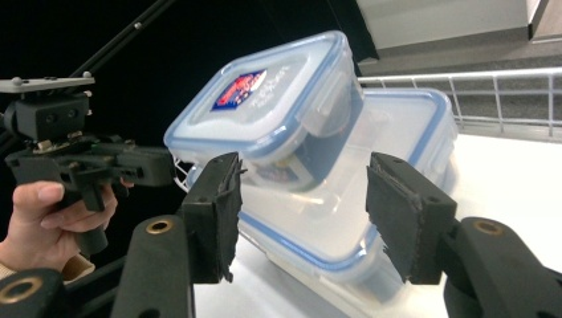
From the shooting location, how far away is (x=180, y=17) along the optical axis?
3.529 feet

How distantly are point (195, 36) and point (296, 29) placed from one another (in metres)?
0.490

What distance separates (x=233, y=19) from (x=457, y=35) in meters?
1.183

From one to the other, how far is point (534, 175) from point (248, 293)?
0.427 m

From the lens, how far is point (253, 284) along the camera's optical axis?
48.7 centimetres

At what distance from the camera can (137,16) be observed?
3.267 feet

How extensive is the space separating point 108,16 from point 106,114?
32.5 cm

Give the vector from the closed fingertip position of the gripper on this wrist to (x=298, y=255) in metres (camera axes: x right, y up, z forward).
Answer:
(0.001, -0.044, 0.040)

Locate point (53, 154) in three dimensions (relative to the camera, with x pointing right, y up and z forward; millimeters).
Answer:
(-187, 4, 236)

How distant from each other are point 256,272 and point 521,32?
161.0 cm

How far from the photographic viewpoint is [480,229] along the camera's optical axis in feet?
0.203

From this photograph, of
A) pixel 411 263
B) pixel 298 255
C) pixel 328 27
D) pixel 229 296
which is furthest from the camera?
pixel 328 27

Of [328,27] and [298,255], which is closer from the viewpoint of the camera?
[298,255]

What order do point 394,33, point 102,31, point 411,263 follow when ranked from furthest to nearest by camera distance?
point 394,33, point 102,31, point 411,263

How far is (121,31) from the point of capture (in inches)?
38.51

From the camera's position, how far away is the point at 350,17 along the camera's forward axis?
171.0 cm

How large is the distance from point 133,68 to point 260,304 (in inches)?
36.68

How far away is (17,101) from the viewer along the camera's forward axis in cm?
23.2

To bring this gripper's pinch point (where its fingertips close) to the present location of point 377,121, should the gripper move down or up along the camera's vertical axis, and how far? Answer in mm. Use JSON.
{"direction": "up", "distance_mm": 30}

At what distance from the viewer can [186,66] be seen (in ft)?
3.717

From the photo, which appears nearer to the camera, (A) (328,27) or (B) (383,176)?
(B) (383,176)

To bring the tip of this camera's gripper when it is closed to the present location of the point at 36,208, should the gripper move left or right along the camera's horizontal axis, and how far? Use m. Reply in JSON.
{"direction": "left", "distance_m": 0.196}

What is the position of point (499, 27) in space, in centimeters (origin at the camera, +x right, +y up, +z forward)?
(103.9, 62.6, 136.0)

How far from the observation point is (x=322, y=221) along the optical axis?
158 millimetres

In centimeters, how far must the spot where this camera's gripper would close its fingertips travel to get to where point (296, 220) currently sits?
6.2

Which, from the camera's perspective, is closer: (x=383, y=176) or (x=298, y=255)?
(x=383, y=176)

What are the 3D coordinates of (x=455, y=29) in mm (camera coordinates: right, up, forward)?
(921, 680, 1506)
